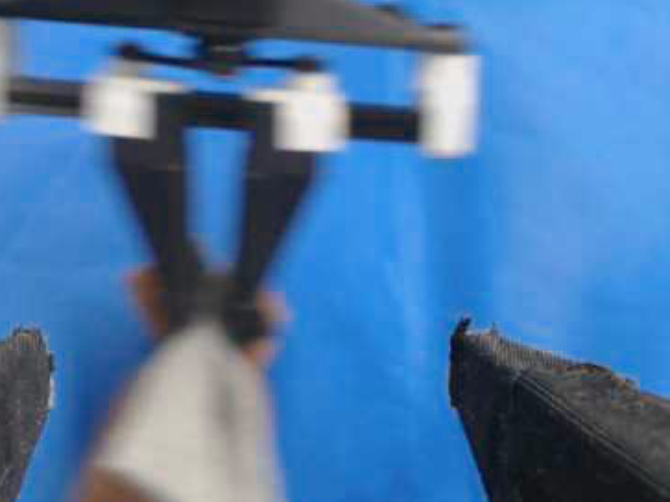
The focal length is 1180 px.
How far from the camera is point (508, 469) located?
0.144 m

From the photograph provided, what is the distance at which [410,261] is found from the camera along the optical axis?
42.9cm

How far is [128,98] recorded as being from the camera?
0.945ft

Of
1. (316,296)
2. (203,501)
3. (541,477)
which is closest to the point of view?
(541,477)

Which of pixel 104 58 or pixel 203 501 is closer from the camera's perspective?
pixel 203 501

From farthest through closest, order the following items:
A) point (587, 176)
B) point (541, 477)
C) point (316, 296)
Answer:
point (587, 176), point (316, 296), point (541, 477)

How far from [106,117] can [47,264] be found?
0.137 m

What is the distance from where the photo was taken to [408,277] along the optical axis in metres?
0.424

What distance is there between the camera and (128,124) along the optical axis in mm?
289

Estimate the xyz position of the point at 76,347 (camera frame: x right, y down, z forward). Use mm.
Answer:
(-87, 33, 390)

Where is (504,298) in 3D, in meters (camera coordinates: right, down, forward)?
(0.060, 0.017, 0.423)

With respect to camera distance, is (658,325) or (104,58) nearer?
(658,325)

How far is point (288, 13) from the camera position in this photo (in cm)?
29.1

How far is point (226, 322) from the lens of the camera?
32.7 cm

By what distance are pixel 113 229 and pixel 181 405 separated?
13.5cm

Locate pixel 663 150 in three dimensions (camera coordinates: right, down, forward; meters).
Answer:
(0.130, -0.040, 0.479)

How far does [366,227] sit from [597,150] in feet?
0.341

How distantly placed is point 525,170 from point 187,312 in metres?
0.187

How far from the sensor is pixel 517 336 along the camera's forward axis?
0.414m

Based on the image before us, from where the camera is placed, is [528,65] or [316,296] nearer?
[316,296]

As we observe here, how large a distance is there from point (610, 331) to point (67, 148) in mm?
211

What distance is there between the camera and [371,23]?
30.1 cm
